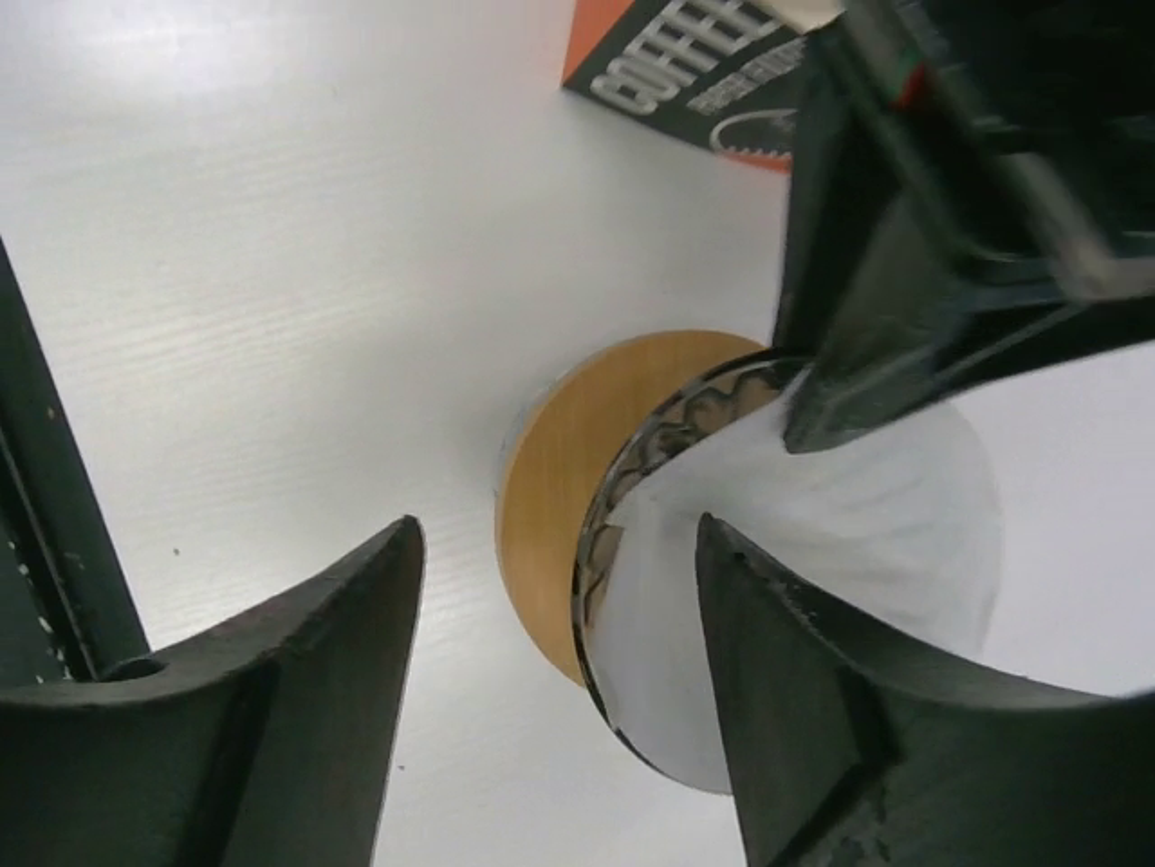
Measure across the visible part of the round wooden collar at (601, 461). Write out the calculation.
True span ~ 9.5 cm
Opposite edges: (518, 616), (671, 333)
Span in pixels = sqrt((671 - 518)**2 + (616 - 333)**2) = 322 px
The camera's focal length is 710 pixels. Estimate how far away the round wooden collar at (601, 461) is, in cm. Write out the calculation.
Distance from the camera = focal length * true span / span in pixels = 710 * 9.5 / 322 = 20.9 cm
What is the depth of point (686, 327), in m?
0.326
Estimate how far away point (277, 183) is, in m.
0.271
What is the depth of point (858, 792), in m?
0.070
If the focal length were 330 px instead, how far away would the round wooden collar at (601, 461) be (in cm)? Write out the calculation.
Distance from the camera = focal length * true span / span in pixels = 330 * 9.5 / 322 = 9.7 cm
